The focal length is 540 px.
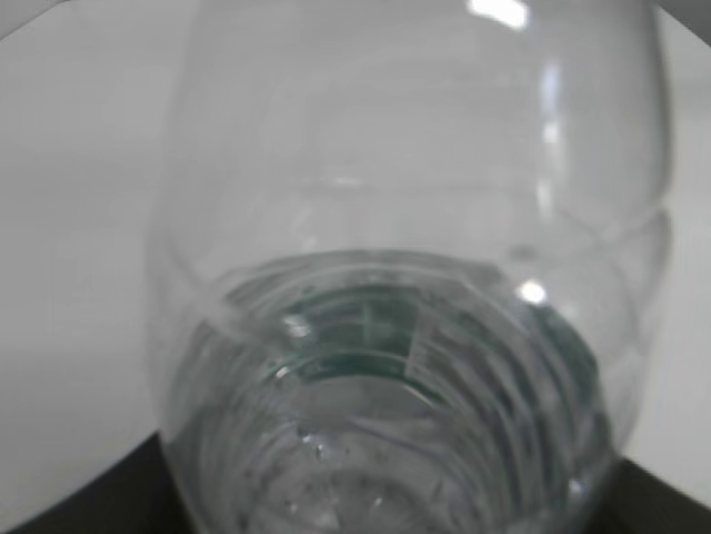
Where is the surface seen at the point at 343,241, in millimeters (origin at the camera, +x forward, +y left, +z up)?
(262, 6, 3)

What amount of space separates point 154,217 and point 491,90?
0.779 feet

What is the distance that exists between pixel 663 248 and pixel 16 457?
0.866 ft

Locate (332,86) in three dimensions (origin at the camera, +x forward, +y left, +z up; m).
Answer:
(0.390, 0.016, 0.116)

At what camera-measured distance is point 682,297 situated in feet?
0.71

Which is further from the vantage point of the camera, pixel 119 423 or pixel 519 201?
pixel 519 201

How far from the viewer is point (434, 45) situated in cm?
43.8

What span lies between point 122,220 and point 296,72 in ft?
0.62

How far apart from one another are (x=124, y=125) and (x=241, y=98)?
78 millimetres

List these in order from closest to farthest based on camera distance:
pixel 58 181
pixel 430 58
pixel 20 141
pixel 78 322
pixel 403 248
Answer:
pixel 78 322 → pixel 403 248 → pixel 58 181 → pixel 20 141 → pixel 430 58

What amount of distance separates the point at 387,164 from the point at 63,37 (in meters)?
0.38

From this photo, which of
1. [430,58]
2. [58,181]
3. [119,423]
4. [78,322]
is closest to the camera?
[119,423]

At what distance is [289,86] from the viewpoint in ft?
1.29

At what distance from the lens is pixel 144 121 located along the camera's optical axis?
365 millimetres

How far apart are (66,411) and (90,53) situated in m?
0.38

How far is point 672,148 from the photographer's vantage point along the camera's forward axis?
303 mm

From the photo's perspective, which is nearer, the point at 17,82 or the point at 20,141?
the point at 20,141

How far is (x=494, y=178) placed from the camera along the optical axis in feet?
0.98

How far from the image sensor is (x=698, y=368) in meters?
0.19

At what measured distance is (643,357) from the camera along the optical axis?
0.20 meters

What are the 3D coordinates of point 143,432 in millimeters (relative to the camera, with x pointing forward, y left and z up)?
(182, 70, -61)

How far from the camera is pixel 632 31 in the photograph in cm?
44.6

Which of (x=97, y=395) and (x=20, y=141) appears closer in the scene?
(x=97, y=395)
